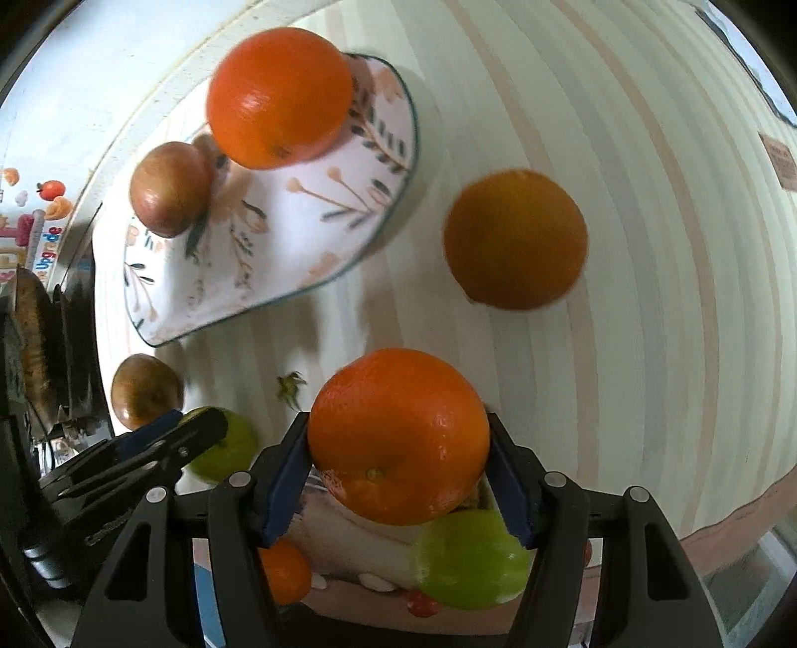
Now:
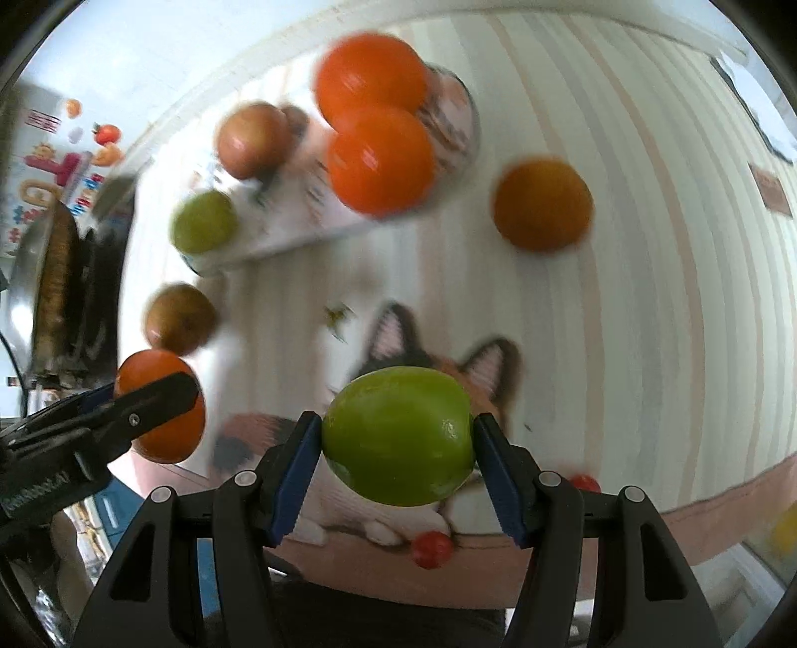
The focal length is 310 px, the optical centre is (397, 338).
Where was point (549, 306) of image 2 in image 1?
[530, 362]
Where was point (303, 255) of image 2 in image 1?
[245, 316]
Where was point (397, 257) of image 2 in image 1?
[342, 315]
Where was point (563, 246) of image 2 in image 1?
[544, 305]
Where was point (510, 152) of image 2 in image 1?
[470, 155]
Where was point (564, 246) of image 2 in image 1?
[545, 305]
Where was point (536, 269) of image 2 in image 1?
[513, 317]
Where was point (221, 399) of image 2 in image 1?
hidden
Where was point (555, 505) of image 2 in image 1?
on the gripper
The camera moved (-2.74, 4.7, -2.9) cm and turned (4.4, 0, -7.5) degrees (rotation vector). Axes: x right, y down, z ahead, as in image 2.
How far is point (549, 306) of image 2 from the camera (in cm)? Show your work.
Same point in image 1: (530, 362)
Lens distortion: too large to triangulate
Depth by eye: about 16.0 cm
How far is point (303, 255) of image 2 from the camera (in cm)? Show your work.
Same point in image 1: (245, 316)
Lens distortion: too large to triangulate
Depth by eye: about 20.9 cm
